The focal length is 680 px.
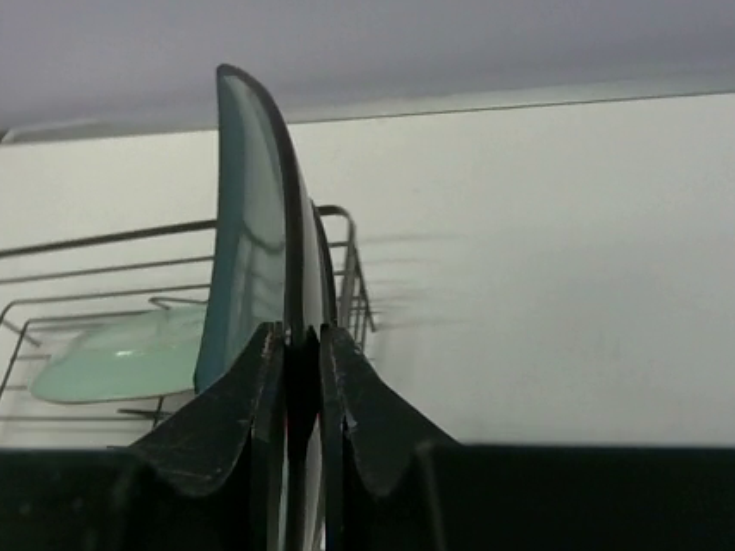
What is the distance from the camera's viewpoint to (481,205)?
0.57 m

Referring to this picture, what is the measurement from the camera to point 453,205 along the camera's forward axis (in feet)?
1.90

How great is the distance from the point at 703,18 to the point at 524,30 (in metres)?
0.13

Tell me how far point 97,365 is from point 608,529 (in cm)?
40.8

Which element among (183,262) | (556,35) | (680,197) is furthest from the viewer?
(183,262)

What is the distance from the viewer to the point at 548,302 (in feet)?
1.66

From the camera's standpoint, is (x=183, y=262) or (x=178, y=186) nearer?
(x=183, y=262)

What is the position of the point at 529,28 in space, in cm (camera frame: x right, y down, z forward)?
(13.8, -21.1, 58.4)

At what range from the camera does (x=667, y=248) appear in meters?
0.50

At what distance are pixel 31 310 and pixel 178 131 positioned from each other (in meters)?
0.26

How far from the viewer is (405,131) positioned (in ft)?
2.12

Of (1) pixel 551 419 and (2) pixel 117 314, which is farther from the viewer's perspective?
(2) pixel 117 314

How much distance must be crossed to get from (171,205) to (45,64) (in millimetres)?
265

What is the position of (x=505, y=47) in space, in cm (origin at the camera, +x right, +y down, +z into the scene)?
(12.2, -20.3, 60.8)

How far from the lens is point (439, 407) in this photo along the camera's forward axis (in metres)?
0.49

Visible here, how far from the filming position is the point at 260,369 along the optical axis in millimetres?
114

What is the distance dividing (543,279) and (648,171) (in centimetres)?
12.0

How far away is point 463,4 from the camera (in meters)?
0.58

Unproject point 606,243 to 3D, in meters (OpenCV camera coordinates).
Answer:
(0.174, -0.024, 0.515)

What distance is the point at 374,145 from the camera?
2.134 ft

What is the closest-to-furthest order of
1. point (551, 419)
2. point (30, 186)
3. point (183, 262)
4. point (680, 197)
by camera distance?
point (551, 419)
point (680, 197)
point (183, 262)
point (30, 186)

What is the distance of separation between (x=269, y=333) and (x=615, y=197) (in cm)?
45.7

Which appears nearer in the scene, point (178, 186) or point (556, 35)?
point (556, 35)
